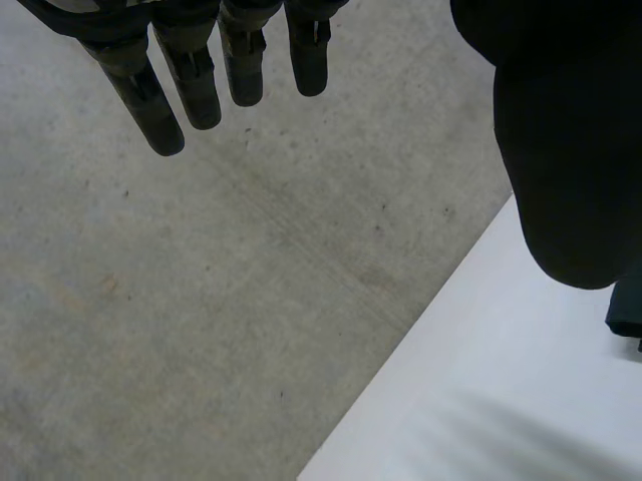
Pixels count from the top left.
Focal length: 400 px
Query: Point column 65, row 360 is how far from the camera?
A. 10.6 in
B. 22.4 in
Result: B.
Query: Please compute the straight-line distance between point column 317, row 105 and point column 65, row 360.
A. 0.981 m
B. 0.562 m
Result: B.
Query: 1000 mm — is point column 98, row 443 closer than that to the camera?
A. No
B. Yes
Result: B.
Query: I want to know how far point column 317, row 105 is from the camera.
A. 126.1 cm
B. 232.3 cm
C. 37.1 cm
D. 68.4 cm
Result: D.
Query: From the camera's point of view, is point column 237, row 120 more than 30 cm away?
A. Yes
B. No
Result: A.
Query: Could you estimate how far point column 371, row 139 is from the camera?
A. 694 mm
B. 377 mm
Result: A.
